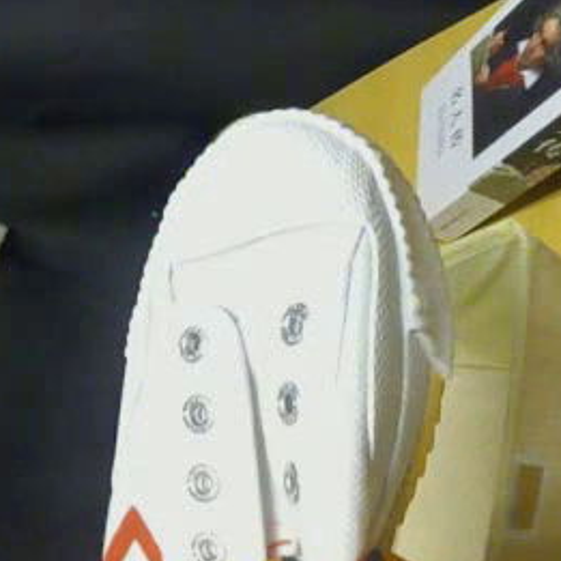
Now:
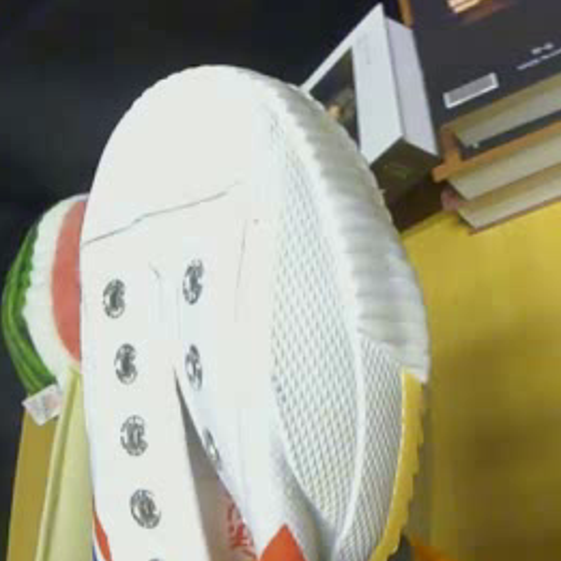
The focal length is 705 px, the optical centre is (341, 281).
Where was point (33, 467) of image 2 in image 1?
hidden
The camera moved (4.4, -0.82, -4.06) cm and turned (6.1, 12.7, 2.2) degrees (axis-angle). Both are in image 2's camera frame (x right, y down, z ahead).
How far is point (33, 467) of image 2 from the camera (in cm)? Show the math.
Same point in image 1: hidden, so can't triangulate
Depth by eye ≈ 76.9 cm
